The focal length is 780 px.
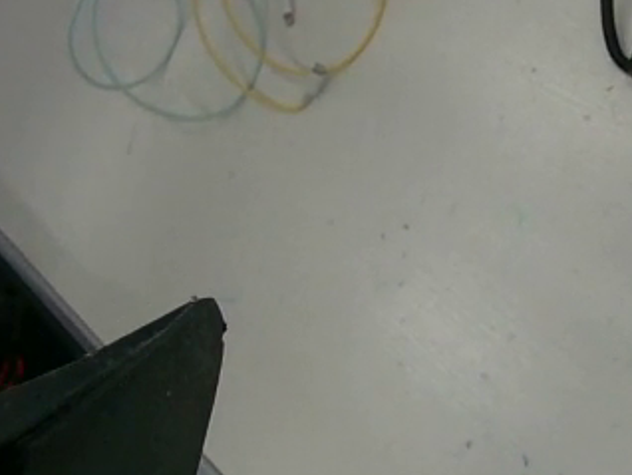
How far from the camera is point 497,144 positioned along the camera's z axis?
415mm

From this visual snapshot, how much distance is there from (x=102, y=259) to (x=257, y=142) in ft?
0.483

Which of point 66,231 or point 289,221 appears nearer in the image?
point 289,221

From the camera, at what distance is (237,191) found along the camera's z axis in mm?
514

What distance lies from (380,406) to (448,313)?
6.5 centimetres

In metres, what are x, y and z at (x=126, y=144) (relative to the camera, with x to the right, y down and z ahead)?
(-0.131, -0.066, 0.579)

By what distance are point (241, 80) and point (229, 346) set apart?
0.565 feet

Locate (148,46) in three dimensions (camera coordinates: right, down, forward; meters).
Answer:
(-0.118, -0.136, 0.582)

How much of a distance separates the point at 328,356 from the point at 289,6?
22.6 centimetres

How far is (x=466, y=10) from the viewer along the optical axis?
43.8cm

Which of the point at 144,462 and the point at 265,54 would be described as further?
the point at 265,54

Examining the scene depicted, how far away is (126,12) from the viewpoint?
600 mm

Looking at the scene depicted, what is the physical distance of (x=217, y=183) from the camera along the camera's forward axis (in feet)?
1.722

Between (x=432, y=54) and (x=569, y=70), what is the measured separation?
0.277 ft

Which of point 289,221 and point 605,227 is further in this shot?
point 289,221

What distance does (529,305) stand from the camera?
392mm

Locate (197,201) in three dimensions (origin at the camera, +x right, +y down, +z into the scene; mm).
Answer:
(-75, -24, 532)

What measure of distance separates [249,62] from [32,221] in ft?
0.711

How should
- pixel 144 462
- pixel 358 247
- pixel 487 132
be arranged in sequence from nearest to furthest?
pixel 144 462, pixel 487 132, pixel 358 247

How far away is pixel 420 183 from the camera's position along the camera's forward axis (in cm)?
43.9

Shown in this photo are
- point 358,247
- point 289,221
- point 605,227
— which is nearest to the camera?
point 605,227

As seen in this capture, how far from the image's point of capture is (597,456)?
1.185 feet

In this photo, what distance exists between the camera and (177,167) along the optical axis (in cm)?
54.7
